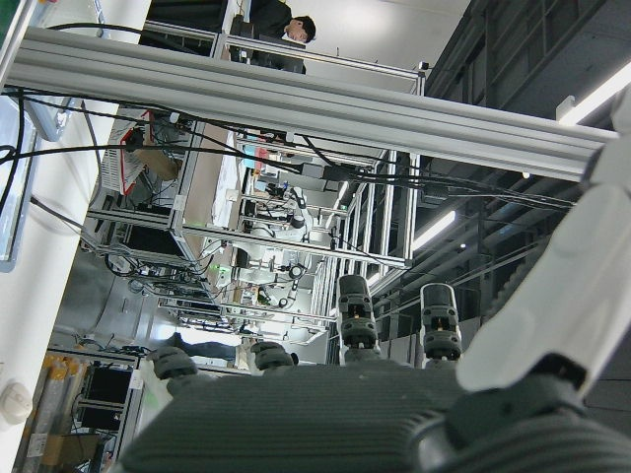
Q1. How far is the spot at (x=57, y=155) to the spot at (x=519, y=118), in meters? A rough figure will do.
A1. 0.88 meters.

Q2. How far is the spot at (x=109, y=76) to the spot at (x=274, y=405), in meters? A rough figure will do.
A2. 0.50 meters.

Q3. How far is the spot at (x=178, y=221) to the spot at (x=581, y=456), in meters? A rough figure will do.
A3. 2.23 meters.

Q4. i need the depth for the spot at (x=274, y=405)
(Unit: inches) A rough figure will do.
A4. 4 inches.

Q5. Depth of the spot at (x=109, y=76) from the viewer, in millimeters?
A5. 490 millimeters.

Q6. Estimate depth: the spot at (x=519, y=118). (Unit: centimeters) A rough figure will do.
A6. 53 centimeters.

